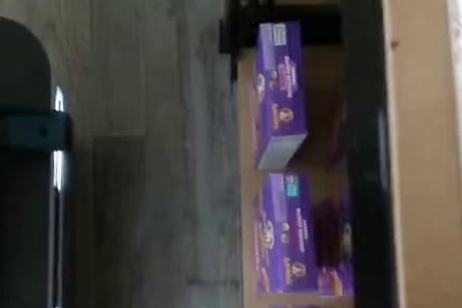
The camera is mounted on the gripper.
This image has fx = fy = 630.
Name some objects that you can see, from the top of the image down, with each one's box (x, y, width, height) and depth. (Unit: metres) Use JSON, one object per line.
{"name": "purple box", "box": [253, 22, 54, 149], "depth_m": 0.749}
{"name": "purple box", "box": [253, 173, 64, 122], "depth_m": 0.731}
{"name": "purple box", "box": [315, 190, 39, 106], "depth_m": 0.846}

